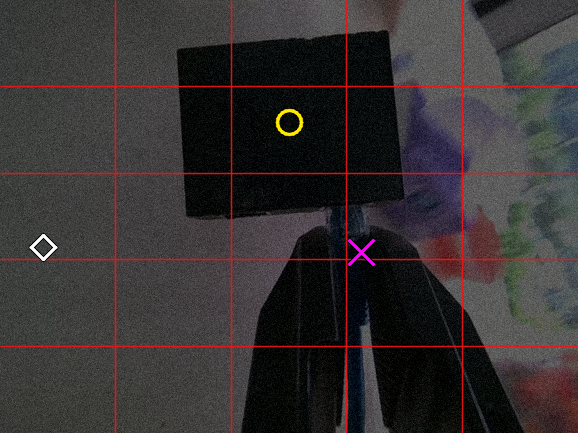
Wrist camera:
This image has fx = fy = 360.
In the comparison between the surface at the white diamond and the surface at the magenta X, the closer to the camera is the surface at the magenta X.
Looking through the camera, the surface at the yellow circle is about 3.3 inches away.
